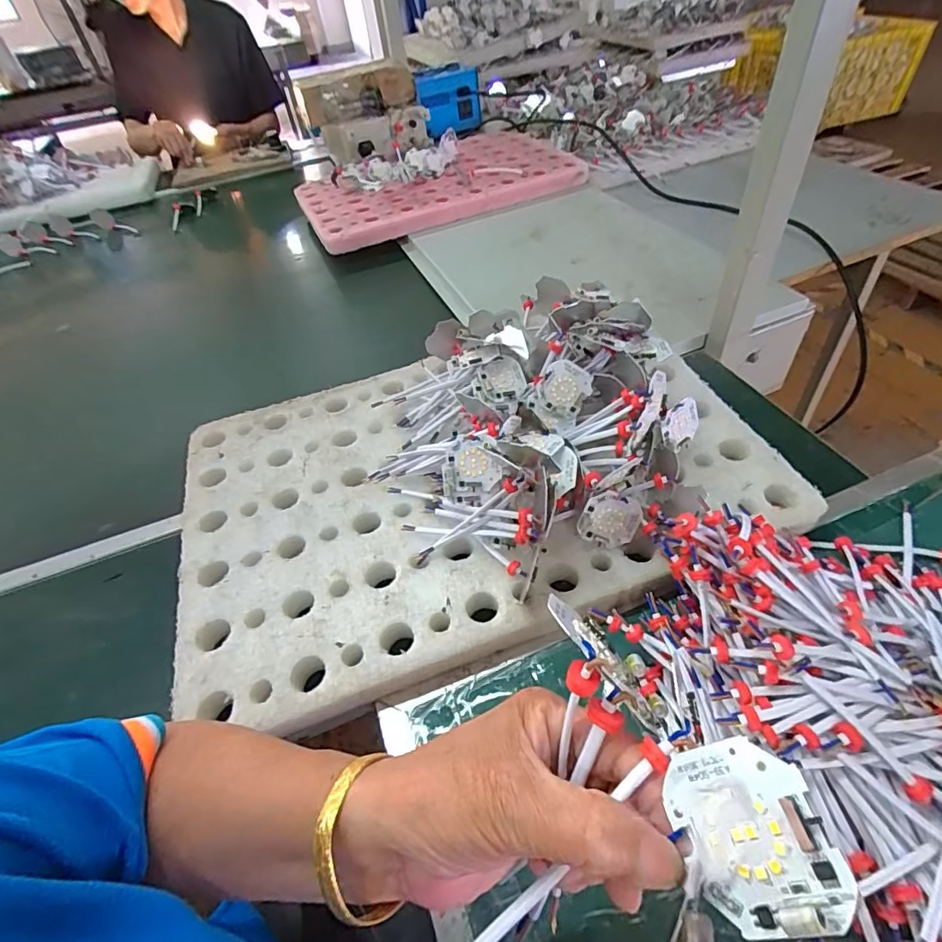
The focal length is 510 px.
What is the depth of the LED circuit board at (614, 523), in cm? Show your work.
Opposite edges: (577, 520), (643, 520)
Real size ≈ 5.5 cm
Apparent size = 643 - 577 = 66 px
Distance = focal length × real size / apparent size = 510 × 5.5 / 66 = 42.5 cm
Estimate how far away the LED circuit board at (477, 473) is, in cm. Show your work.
Opposite edges: (474, 440), (474, 506)
Real size ≈ 5.6 cm
Apparent size = 506 - 440 = 66 px
Distance = focal length × real size / apparent size = 510 × 5.6 / 66 = 43.3 cm
